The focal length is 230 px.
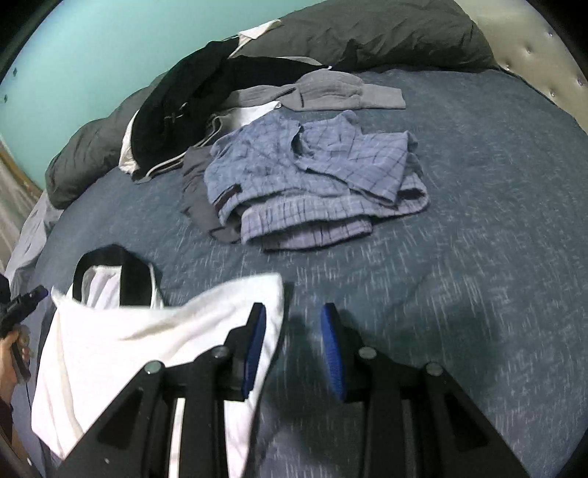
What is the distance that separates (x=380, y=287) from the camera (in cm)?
14.8

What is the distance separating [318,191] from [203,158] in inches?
9.17

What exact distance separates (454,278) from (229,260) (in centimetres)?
18.9

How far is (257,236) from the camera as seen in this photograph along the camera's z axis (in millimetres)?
182

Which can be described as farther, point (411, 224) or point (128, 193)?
point (128, 193)

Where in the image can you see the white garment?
(121,349)

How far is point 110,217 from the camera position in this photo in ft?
1.175

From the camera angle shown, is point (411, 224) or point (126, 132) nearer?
point (411, 224)

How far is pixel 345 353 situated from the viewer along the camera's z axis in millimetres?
83

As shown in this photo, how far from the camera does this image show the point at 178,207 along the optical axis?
284mm

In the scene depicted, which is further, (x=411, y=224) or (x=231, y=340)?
(x=411, y=224)

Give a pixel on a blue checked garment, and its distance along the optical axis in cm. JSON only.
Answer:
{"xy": [312, 184], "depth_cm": 18.1}

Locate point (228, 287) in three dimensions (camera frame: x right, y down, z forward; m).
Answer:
(-0.049, 0.026, 0.165)

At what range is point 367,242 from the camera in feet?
0.567

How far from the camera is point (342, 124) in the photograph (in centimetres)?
24.6

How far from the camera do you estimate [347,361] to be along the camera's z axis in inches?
3.10

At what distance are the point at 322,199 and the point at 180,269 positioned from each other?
15.8cm

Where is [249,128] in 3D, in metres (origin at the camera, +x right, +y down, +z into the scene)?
(-0.065, -0.187, 0.302)

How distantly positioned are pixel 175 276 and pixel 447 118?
0.432 m
